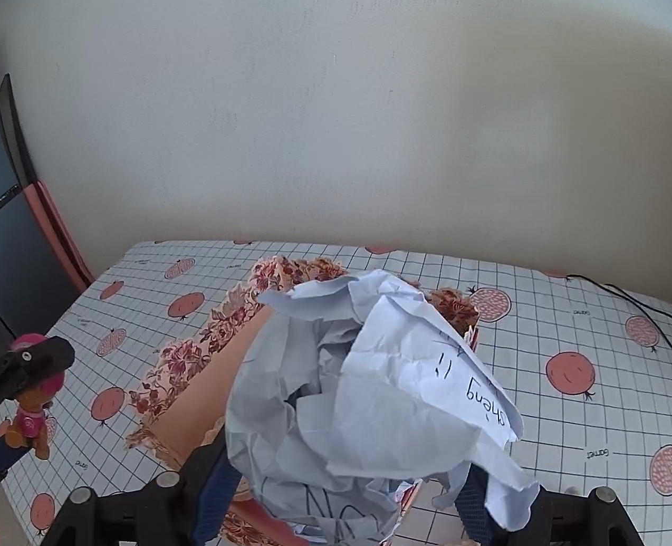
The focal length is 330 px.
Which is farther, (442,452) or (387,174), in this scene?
(387,174)

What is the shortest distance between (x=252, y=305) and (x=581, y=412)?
14.94 inches

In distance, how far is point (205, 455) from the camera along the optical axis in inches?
3.10

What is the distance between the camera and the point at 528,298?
1.319ft

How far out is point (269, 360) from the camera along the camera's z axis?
86 millimetres

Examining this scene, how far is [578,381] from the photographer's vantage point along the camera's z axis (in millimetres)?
282

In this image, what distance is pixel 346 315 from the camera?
8.8cm

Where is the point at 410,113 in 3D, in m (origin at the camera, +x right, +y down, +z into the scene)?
(0.110, -0.247, 0.445)

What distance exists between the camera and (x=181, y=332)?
463 mm

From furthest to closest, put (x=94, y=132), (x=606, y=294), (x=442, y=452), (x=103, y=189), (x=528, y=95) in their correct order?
(x=103, y=189) > (x=94, y=132) > (x=606, y=294) > (x=528, y=95) > (x=442, y=452)

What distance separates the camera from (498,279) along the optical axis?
1.451ft

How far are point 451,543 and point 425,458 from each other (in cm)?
23.1

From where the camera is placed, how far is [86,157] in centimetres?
80.2

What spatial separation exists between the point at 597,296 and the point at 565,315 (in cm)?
9.0

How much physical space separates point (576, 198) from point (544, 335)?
23.2 cm

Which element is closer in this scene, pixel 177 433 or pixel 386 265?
pixel 177 433

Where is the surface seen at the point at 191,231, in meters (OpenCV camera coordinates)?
(-0.382, -0.121, 0.805)

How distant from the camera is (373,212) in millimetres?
573

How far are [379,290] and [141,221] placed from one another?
1007 mm

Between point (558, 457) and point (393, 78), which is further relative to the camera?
point (393, 78)

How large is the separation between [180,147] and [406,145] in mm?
501

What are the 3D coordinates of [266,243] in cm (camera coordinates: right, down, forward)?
(-13.4, -5.9, 62.5)

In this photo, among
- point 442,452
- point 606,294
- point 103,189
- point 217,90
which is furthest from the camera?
point 103,189
